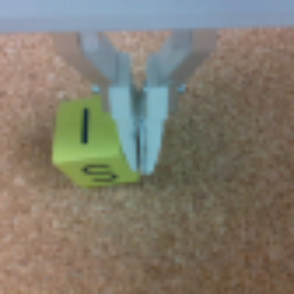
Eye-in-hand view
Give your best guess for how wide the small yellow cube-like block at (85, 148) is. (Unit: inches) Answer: About 1 in, judging by the image.
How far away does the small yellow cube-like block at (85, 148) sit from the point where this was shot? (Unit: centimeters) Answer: Its depth is about 16 cm.
